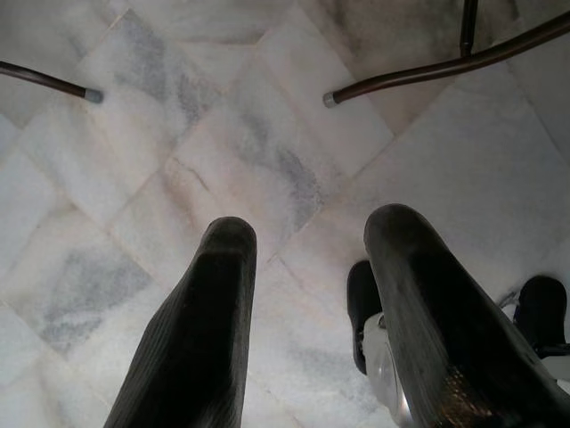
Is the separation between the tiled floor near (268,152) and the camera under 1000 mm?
yes
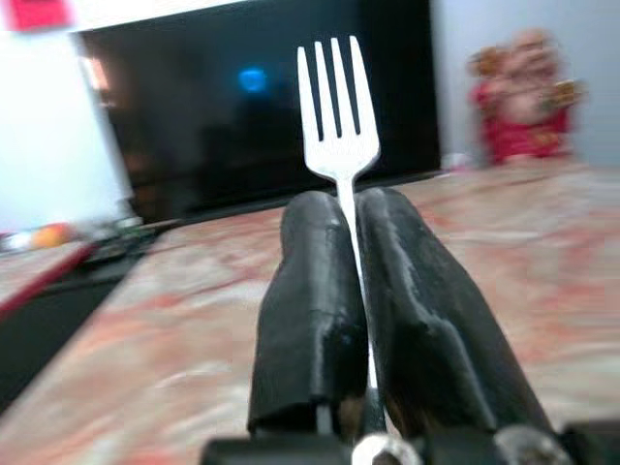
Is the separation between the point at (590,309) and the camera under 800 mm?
yes
